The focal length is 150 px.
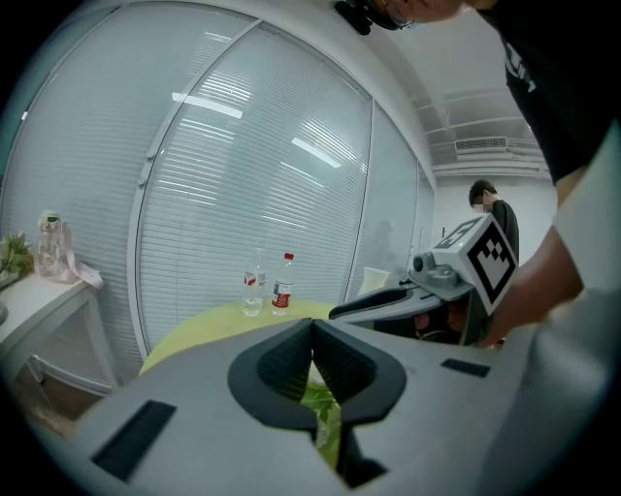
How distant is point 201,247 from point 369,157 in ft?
3.946

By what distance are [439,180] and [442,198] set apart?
417mm

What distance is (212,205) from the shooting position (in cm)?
49.6

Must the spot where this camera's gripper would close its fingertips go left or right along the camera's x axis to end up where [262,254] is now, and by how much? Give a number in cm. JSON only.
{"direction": "left", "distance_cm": 17.2}

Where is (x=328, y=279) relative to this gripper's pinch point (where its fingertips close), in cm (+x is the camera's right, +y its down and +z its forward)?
(10.1, 14.8, 78.4)

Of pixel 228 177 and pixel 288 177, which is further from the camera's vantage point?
pixel 288 177

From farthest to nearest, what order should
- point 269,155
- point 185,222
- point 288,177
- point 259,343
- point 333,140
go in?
point 333,140 → point 288,177 → point 269,155 → point 185,222 → point 259,343

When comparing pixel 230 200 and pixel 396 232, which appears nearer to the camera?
pixel 230 200

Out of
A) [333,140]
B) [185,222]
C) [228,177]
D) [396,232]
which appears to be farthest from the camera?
[396,232]

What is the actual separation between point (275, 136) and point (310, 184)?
0.302 m

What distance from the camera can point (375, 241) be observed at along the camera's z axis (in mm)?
1116

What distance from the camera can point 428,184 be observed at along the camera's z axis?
77.51 inches

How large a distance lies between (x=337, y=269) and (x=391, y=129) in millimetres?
1544

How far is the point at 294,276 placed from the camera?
2.482 feet

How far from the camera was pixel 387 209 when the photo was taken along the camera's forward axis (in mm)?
1185

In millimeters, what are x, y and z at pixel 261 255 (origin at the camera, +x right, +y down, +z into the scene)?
(-167, 27, 479)

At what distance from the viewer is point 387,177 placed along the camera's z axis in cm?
114.5

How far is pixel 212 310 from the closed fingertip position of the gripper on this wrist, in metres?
0.515

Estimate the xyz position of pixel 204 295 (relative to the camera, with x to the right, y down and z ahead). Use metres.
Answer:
(-0.444, 0.204, 0.515)

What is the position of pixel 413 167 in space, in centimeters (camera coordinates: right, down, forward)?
(132.8, -103.8, 152.2)

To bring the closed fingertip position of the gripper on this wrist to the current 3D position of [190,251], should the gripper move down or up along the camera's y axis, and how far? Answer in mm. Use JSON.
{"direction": "up", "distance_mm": 37}

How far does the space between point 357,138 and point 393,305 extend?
1178mm

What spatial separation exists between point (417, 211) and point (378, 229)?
3.538ft

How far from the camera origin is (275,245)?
2.214ft

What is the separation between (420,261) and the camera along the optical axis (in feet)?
0.503

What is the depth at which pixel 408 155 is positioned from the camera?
1.404 metres

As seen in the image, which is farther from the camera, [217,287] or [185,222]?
[217,287]
